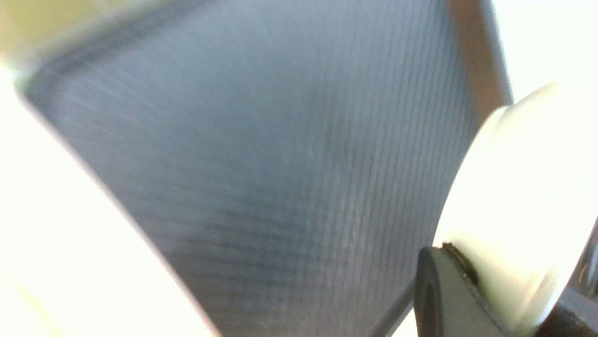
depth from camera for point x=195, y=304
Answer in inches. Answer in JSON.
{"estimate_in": 11.2}

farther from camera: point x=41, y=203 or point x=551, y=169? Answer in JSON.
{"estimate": "point x=41, y=203"}

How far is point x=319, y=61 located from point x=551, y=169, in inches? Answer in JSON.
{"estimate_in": 11.0}

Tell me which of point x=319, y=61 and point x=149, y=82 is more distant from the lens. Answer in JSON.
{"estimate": "point x=319, y=61"}

